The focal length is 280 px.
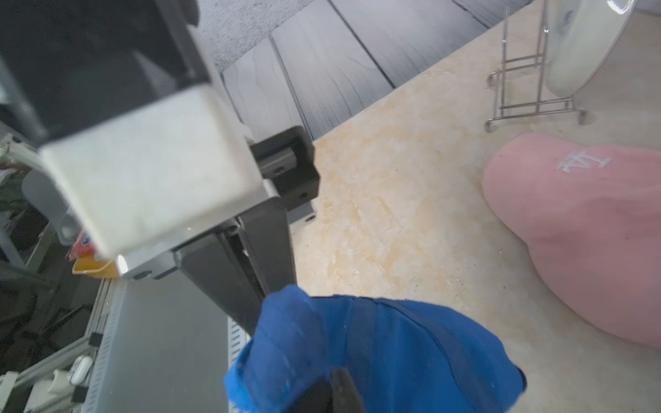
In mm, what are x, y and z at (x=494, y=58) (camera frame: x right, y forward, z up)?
(306, 539, 258)

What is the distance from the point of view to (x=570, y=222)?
28.7cm

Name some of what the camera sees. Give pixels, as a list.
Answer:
- cap (401,358)

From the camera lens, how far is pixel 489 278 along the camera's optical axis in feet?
1.164

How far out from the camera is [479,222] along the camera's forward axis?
1.300ft

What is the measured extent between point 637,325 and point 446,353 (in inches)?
10.10

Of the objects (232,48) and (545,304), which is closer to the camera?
(545,304)

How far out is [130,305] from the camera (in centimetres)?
66.2

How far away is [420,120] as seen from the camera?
21.28 inches

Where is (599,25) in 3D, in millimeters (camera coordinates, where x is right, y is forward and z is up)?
(283, 310, 178)

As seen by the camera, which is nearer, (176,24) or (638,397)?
(176,24)

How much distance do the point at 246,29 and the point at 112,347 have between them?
71.6 centimetres

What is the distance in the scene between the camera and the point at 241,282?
0.391 ft

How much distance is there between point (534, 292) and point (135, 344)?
738 mm

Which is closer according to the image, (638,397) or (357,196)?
(638,397)

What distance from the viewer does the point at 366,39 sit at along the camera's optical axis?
23.15 inches

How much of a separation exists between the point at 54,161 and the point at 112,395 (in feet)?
2.396

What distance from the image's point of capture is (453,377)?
0.131m
